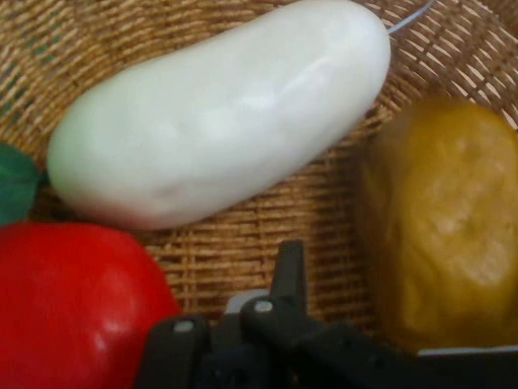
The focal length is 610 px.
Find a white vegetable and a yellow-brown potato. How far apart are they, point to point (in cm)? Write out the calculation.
White vegetable: pixel (224, 113), depth ≈ 19.3 cm
Yellow-brown potato: pixel (451, 220), depth ≈ 19.3 cm
Difference in the image plane ≈ 7.9 cm
Depth difference = 19.3 - 19.3 = 0.0 cm
Straight-line distance = √(difference in the image plane² + depth difference²) = √(7.9² + 0.0²) = 7.9 cm
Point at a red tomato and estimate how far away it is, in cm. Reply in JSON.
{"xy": [76, 307], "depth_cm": 15.8}
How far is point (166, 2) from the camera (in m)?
0.247
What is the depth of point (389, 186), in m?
0.205
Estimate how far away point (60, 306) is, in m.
0.157
